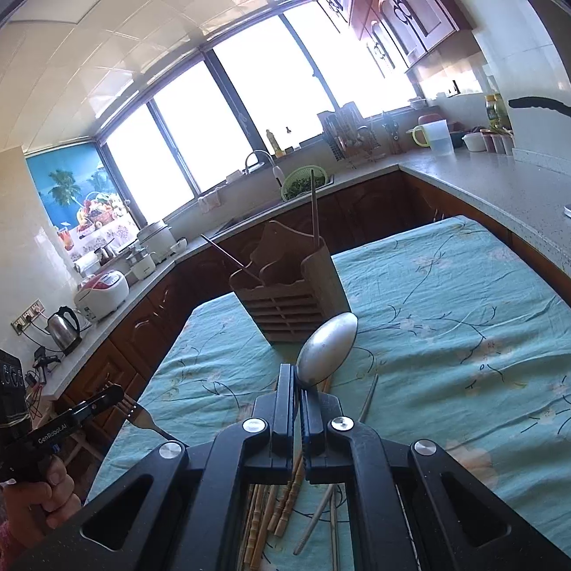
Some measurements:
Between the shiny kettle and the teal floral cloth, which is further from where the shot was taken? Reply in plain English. Between the teal floral cloth and the shiny kettle, the greater distance from the camera belongs to the shiny kettle.
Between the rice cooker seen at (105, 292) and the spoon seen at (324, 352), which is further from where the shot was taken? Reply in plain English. Between the spoon seen at (324, 352) and the rice cooker seen at (105, 292), the greater distance from the camera belongs to the rice cooker.
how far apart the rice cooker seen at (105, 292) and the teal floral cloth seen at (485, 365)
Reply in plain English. The actual distance between the rice cooker seen at (105, 292) and the teal floral cloth seen at (485, 365) is close to 148.8 centimetres.
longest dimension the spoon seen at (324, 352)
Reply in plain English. The length of the spoon seen at (324, 352) is about 3.8 centimetres.
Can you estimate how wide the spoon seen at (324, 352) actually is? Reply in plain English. To grasp the spoon seen at (324, 352), the gripper must open about 1.8 centimetres.
